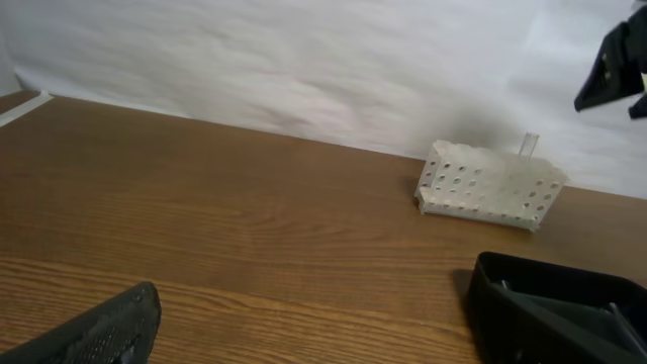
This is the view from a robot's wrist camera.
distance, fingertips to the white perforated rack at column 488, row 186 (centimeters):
43.9
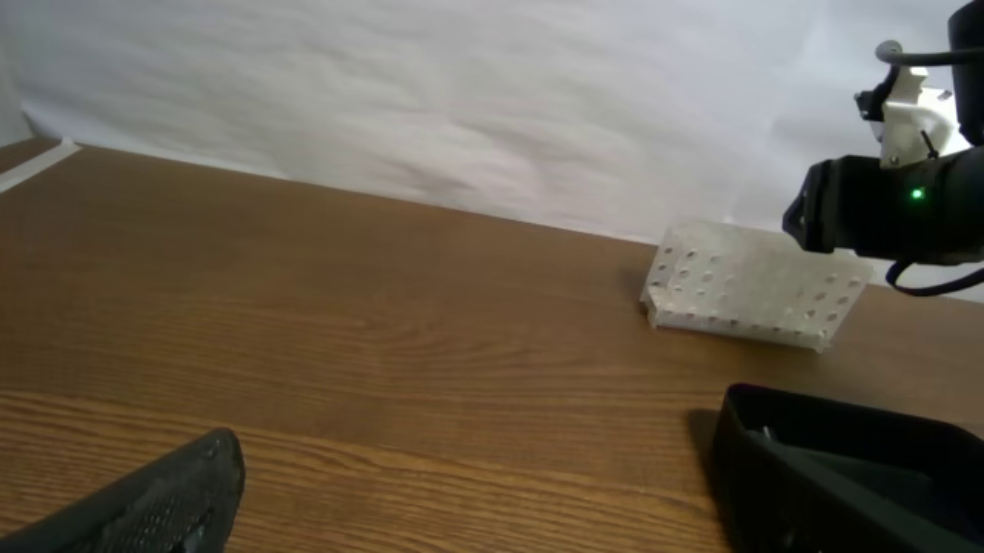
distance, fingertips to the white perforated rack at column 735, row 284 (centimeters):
43.5
